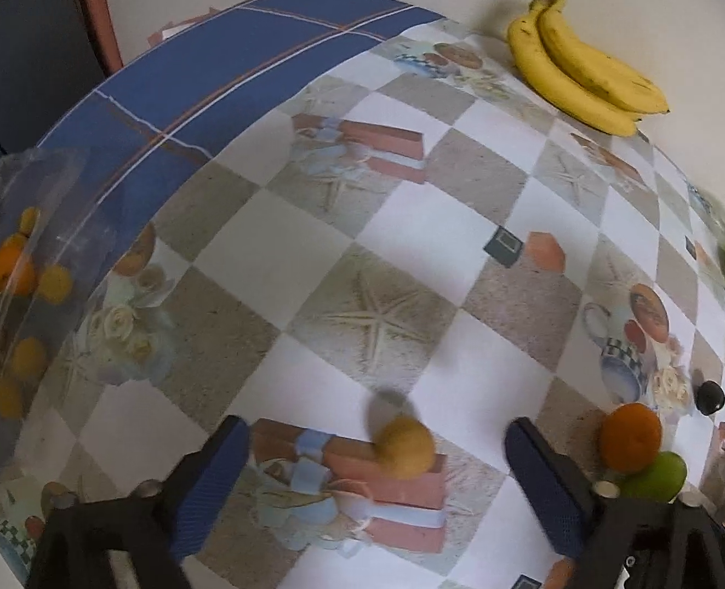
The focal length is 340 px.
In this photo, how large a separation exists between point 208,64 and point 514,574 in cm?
45.4

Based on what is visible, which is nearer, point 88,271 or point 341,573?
point 341,573

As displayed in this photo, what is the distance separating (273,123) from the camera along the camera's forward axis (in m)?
0.211

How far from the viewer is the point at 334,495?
13.0 cm

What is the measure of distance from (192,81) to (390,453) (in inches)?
12.92

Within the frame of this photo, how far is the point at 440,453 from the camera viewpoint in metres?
0.141

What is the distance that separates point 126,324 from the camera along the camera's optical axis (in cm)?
15.1

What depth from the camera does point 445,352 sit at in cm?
16.0

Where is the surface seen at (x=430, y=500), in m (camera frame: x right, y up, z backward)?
(0.031, -0.095, -0.132)

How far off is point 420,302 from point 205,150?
0.570 feet

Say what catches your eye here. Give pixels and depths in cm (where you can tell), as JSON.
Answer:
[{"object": "small yellow-orange fruit", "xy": [404, 446], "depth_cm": 12.4}, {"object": "mango", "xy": [657, 476]}]

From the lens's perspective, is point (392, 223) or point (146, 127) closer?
point (392, 223)

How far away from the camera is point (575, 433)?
0.148m

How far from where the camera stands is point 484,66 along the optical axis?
27.1 centimetres

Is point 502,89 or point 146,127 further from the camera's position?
point 502,89

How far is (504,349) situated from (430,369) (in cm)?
4.2

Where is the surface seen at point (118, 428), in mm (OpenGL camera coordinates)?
(-128, -65, -130)

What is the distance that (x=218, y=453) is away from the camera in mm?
74
